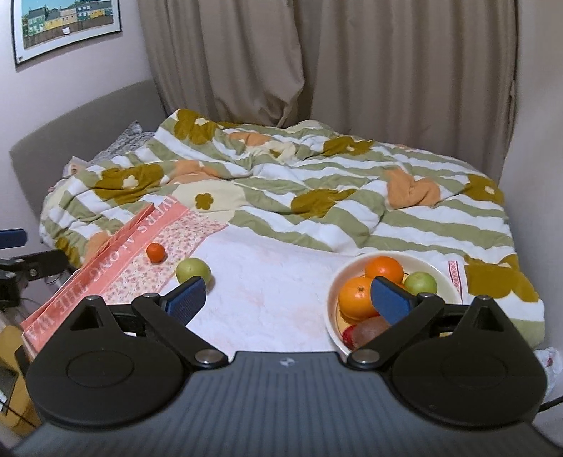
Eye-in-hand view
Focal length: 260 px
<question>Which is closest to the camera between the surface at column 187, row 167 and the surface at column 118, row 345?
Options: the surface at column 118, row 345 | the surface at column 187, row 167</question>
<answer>the surface at column 118, row 345</answer>
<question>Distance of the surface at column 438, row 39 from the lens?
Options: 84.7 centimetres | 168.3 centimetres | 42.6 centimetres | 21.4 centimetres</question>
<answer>84.7 centimetres</answer>
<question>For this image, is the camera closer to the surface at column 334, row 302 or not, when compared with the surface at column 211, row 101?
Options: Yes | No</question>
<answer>Yes</answer>
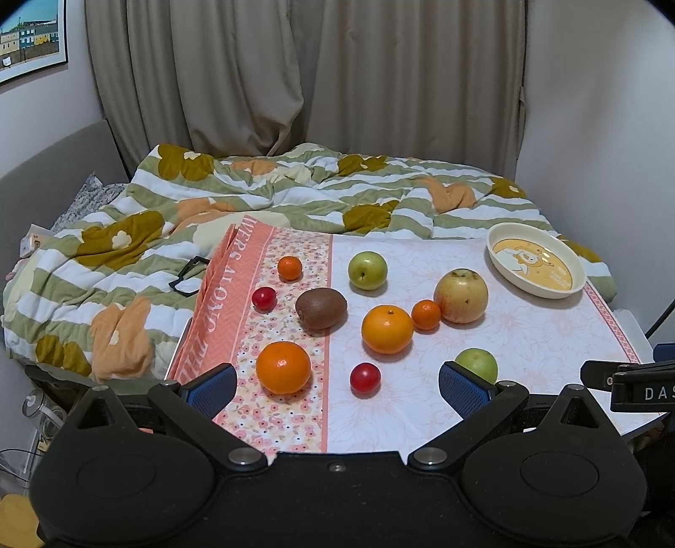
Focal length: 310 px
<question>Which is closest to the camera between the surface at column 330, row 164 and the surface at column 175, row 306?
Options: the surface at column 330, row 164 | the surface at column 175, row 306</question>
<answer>the surface at column 175, row 306</answer>
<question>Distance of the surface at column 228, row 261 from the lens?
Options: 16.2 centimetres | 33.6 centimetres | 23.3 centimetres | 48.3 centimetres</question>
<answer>48.3 centimetres</answer>
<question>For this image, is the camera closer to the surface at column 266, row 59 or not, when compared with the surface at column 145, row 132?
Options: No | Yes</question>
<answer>Yes</answer>
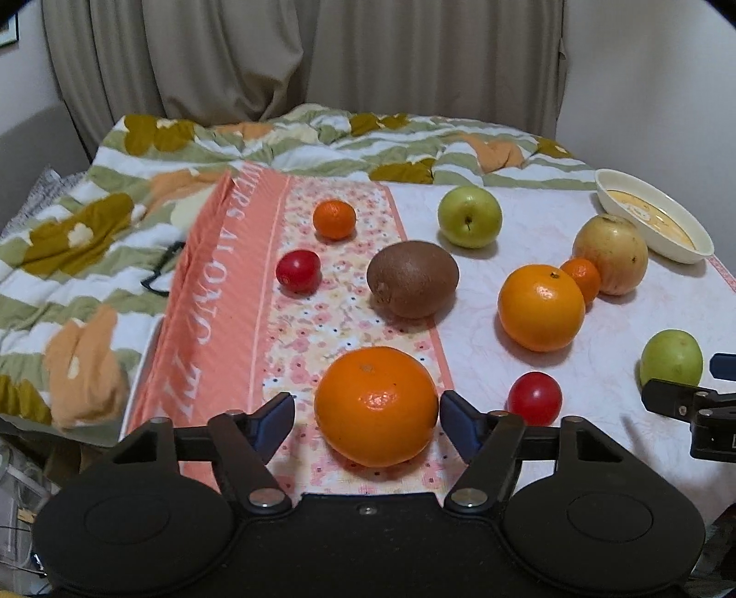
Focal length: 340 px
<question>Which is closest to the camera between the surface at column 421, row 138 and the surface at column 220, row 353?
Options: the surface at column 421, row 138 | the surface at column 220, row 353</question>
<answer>the surface at column 220, row 353</answer>
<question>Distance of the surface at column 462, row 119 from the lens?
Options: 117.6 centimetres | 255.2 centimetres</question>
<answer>117.6 centimetres</answer>
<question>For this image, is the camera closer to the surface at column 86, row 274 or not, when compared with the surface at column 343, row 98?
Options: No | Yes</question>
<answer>Yes</answer>
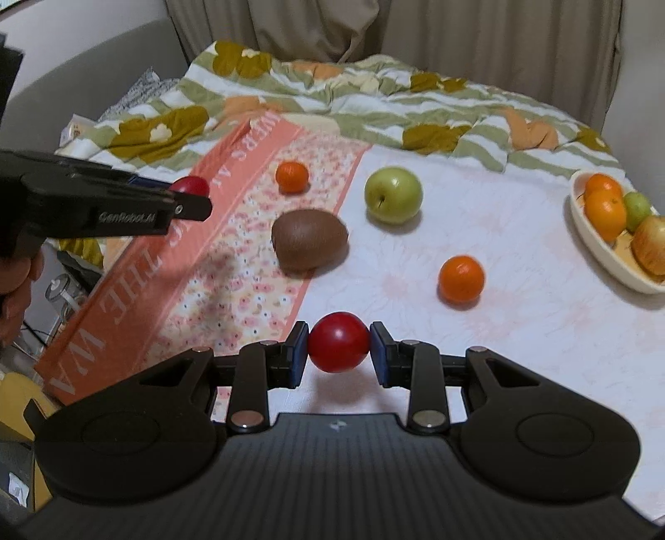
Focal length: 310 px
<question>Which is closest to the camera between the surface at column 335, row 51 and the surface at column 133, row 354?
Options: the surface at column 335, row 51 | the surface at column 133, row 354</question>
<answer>the surface at column 133, row 354</answer>
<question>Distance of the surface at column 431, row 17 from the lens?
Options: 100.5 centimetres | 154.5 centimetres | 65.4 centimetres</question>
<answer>100.5 centimetres</answer>
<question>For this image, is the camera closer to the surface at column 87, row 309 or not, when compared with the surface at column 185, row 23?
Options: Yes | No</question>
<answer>Yes</answer>
